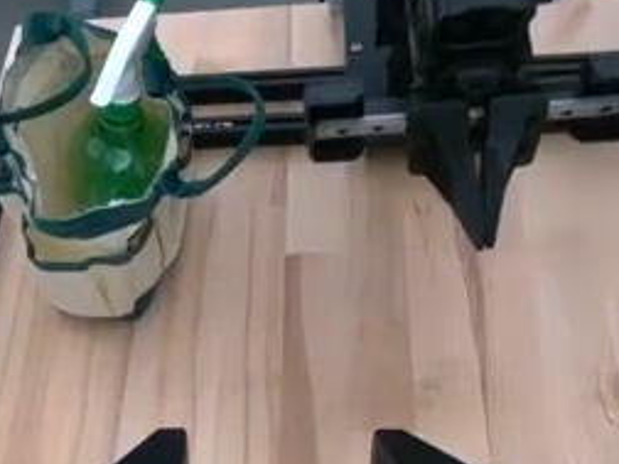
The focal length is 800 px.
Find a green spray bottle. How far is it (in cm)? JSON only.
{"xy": [121, 138], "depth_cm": 58.5}
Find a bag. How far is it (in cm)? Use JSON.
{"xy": [104, 249], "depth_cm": 51.9}
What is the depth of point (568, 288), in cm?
58.1
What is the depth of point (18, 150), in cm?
54.3
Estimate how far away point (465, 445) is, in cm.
53.1
